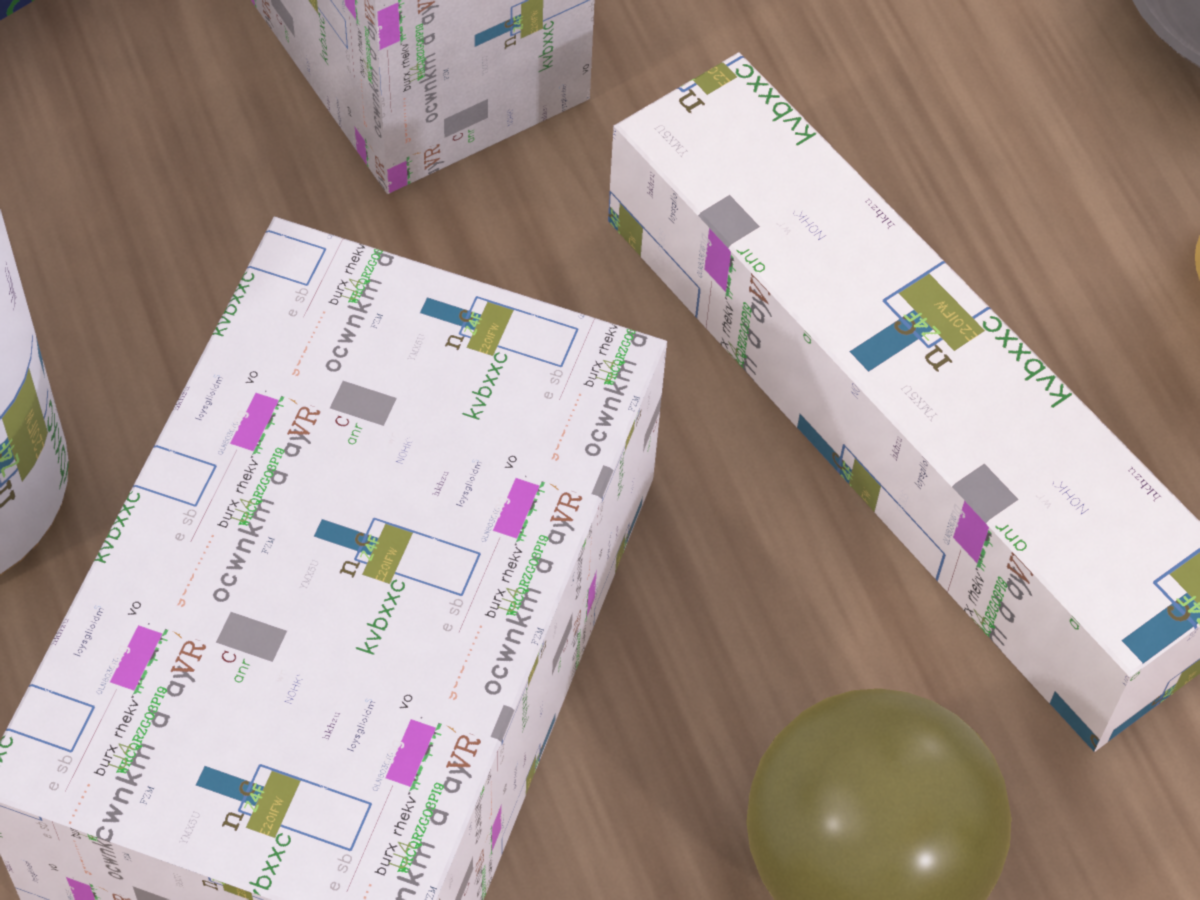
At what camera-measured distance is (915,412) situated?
60.1 cm

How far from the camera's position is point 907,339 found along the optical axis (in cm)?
61.1

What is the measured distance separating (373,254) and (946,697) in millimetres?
168

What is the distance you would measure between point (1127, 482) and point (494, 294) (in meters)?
0.15

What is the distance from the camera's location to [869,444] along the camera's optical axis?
61.6cm

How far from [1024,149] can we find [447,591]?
0.761 feet

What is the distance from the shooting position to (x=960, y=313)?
615 millimetres

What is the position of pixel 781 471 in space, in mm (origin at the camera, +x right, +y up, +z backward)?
(45, -5, -640)

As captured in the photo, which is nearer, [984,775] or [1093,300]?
[984,775]

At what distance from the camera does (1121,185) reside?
688mm

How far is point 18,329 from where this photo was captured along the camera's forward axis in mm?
564

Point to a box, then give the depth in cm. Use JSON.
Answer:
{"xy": [916, 396], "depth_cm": 60.3}

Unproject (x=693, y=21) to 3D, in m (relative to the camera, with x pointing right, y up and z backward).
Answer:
(0.026, 0.117, -0.711)

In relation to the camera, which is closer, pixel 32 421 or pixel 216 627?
pixel 216 627

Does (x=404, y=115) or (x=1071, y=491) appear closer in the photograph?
(x=1071, y=491)

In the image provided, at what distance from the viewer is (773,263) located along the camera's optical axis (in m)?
0.62

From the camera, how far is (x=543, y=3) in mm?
650

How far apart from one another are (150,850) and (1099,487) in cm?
22.7
